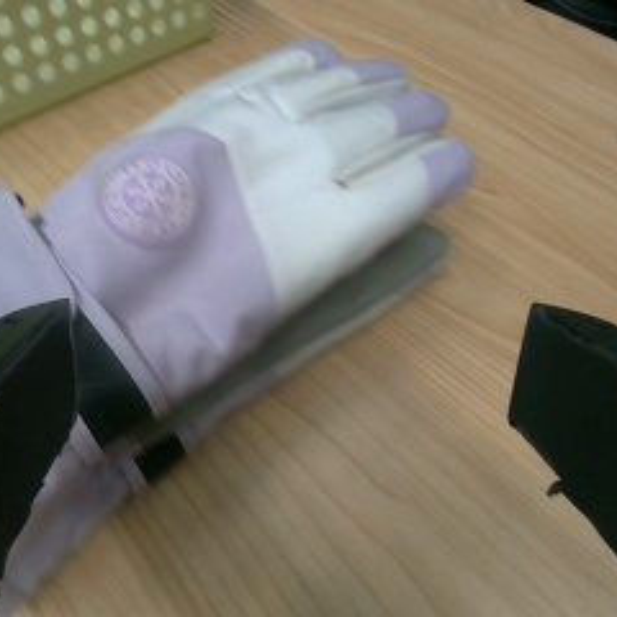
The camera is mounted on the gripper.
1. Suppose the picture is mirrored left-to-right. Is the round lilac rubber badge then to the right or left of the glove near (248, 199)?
right
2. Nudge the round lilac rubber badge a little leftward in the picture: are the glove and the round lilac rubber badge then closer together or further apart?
further apart
